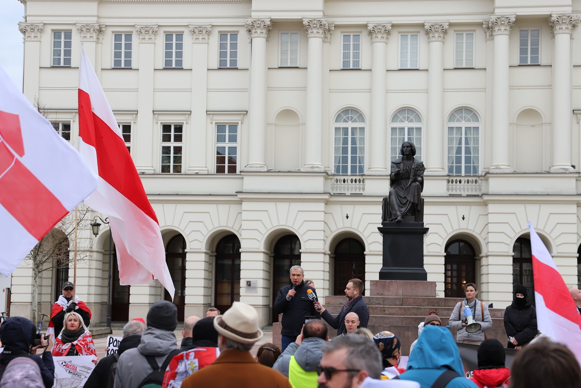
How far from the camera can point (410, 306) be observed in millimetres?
17028

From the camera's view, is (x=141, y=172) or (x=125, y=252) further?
(x=141, y=172)

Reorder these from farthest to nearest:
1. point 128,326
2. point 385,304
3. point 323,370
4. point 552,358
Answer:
point 385,304, point 128,326, point 323,370, point 552,358

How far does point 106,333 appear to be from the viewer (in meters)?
30.3

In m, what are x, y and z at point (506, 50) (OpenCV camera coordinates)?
(9.37, -6.24, 34.68)

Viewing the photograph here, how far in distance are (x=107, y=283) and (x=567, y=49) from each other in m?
23.2

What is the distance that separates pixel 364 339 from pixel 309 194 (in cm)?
2998

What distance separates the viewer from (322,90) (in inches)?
1414

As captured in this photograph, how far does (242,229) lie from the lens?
35059 millimetres

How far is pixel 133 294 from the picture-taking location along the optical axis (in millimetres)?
35702

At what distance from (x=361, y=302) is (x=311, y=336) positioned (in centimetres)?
431

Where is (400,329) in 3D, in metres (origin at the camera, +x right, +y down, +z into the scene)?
(2.18, 2.68, 15.82)

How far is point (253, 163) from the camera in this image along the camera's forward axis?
116 ft

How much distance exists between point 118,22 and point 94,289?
12.3 meters

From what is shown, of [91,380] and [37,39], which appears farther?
[37,39]

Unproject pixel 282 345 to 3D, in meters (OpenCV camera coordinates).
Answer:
(-0.12, 2.23, 11.77)

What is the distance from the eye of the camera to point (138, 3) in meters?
37.1

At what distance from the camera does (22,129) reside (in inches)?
259

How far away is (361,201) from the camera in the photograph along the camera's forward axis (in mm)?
35052

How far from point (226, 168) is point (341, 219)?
5802 millimetres

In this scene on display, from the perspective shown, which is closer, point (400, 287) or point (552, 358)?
point (552, 358)

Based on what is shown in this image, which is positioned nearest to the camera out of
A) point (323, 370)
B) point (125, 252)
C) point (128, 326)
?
point (323, 370)

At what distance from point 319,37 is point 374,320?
2172cm
